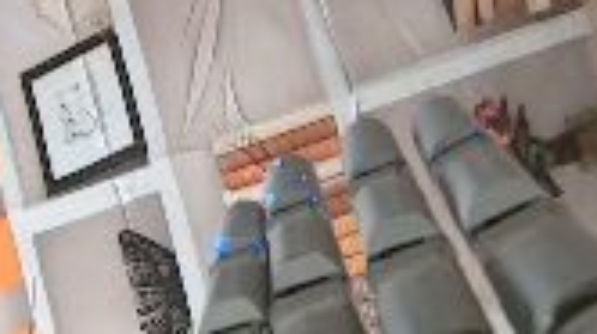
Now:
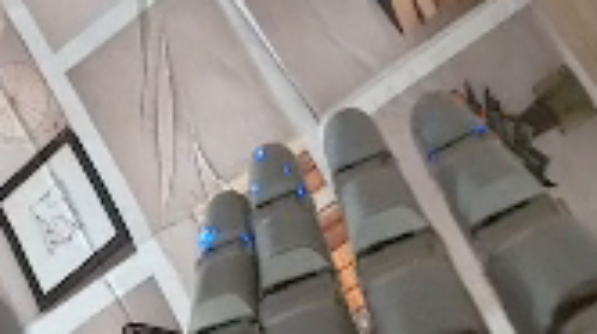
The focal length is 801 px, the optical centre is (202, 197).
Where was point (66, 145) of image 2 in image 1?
[105, 44]
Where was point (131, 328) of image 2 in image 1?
[127, 235]
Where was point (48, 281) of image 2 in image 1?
[61, 169]
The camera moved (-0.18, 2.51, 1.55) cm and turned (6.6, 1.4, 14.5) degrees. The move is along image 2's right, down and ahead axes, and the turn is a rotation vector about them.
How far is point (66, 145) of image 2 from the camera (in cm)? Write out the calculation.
Same point in image 1: (105, 44)
Lens distortion: small, but non-square pixels can throw off triangulation
Estimated depth ≈ 67.0 cm
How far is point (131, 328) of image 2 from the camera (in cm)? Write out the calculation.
Same point in image 1: (127, 235)
Lens distortion: small, but non-square pixels can throw off triangulation
Estimated depth ≈ 64.6 cm
